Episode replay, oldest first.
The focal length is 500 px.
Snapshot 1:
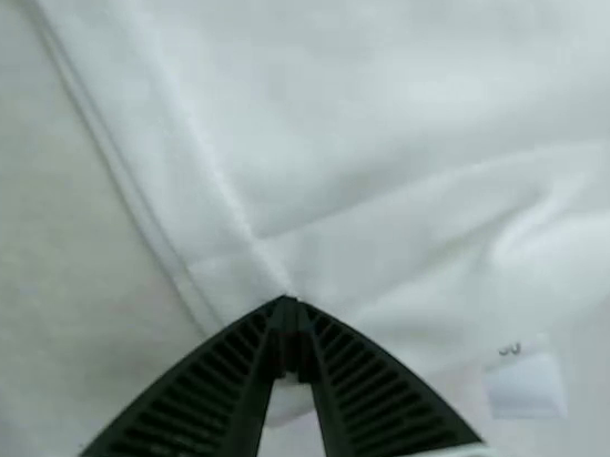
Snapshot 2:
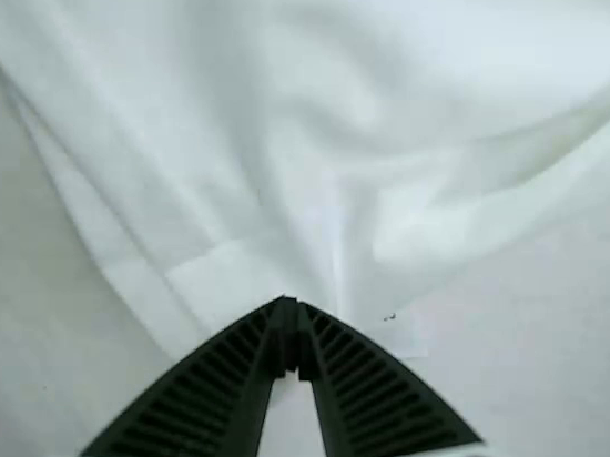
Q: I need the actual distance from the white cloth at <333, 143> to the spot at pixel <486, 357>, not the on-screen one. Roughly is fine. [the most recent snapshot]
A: 0.09 m
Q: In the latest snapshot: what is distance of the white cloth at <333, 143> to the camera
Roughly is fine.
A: 0.14 m
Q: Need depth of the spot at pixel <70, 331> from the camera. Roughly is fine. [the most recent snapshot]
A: 0.17 m
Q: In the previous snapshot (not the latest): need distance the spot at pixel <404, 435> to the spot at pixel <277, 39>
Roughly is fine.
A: 0.09 m
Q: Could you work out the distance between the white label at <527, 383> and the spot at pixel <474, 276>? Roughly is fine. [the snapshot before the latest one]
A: 0.03 m
